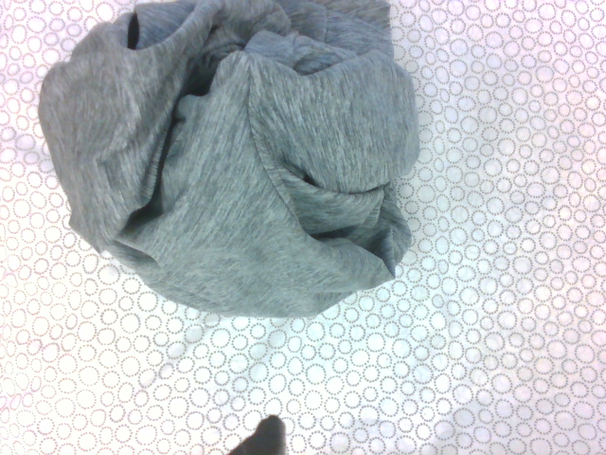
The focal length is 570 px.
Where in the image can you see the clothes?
(237, 162)

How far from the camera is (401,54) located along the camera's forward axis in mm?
407
